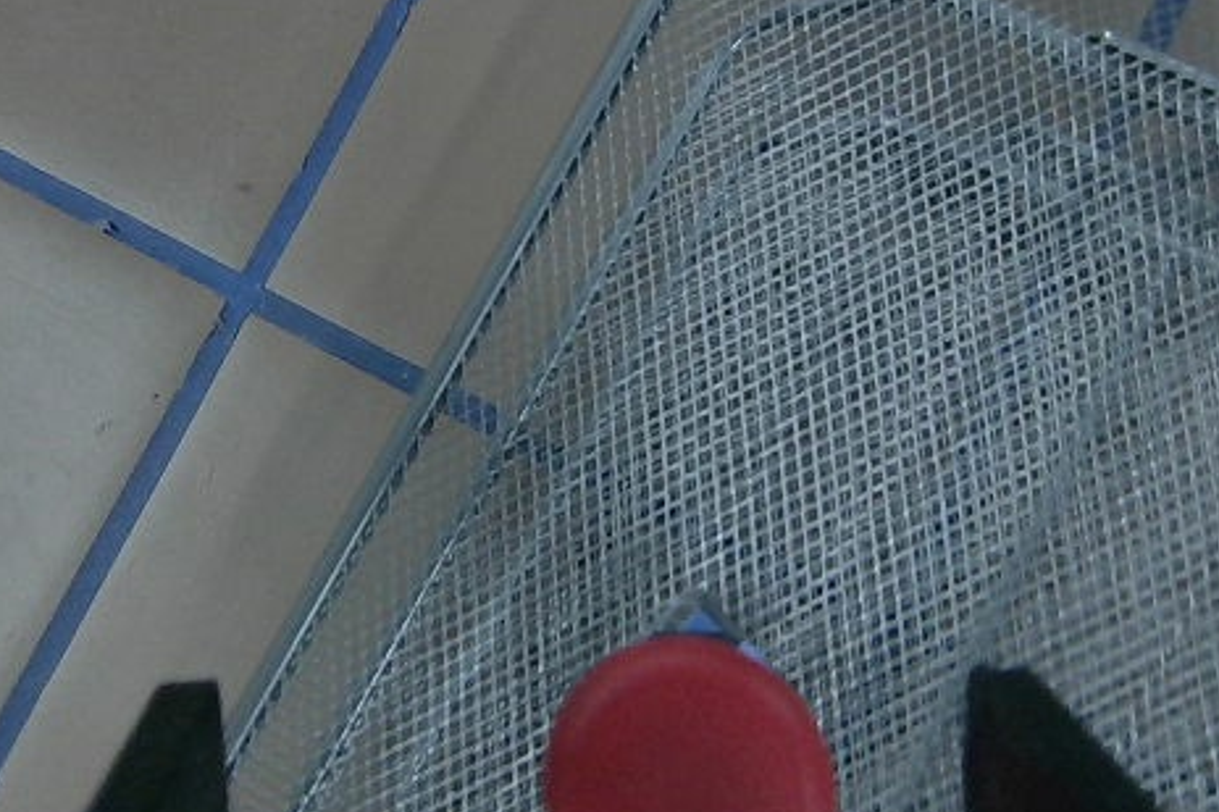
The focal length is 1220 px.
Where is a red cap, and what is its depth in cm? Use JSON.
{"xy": [687, 773], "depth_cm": 16.1}
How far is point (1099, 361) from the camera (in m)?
0.354
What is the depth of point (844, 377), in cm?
36.5
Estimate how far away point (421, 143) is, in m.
0.425
